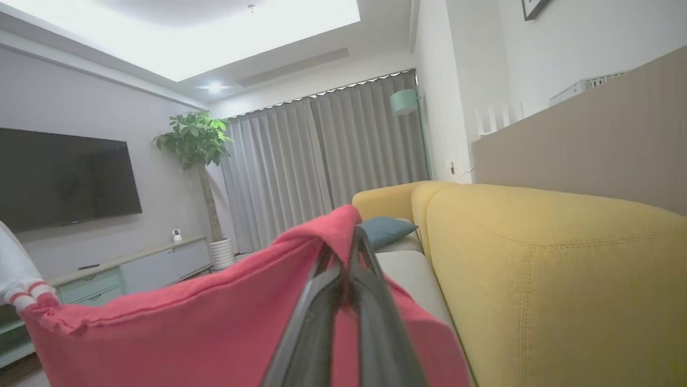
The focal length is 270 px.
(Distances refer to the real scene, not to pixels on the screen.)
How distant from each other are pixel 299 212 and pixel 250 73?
1.92 m

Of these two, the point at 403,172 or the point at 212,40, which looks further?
the point at 403,172

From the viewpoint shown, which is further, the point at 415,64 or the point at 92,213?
the point at 415,64

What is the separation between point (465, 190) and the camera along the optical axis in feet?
3.19

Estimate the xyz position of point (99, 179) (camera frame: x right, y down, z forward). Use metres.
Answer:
(-2.131, -0.305, 2.238)

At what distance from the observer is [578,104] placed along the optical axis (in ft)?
1.94

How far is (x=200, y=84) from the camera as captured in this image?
11.070ft

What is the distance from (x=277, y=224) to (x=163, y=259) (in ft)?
5.67

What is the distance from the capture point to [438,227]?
99.5cm

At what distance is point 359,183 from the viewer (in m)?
3.70

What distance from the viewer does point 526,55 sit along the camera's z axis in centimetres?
125.5

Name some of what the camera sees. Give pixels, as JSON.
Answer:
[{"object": "garment", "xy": [188, 333]}]

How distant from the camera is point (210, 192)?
339.7cm

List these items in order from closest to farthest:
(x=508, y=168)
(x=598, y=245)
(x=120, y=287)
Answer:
1. (x=598, y=245)
2. (x=508, y=168)
3. (x=120, y=287)

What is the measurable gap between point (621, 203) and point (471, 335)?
370 mm

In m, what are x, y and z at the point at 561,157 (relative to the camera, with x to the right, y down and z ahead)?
(0.577, -0.152, 0.687)

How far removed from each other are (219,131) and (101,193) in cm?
149.9

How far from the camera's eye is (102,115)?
239.4 centimetres
